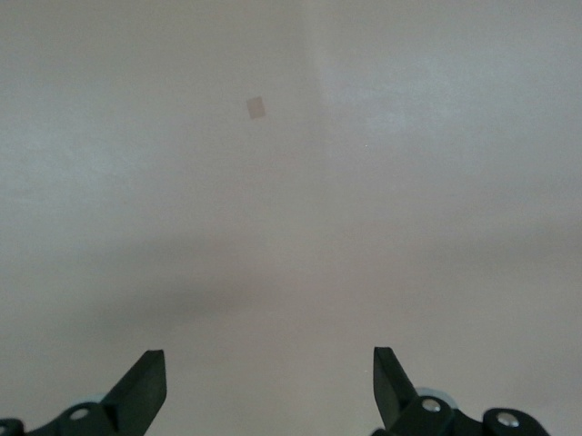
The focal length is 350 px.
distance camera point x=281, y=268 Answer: ~22.5 inches
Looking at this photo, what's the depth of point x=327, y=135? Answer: ~21.2 inches
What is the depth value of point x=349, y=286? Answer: ~22.8 inches
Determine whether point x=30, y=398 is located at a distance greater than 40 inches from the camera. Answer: No
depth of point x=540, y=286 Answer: ~23.0 inches
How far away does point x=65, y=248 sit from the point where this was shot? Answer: ~21.7 inches
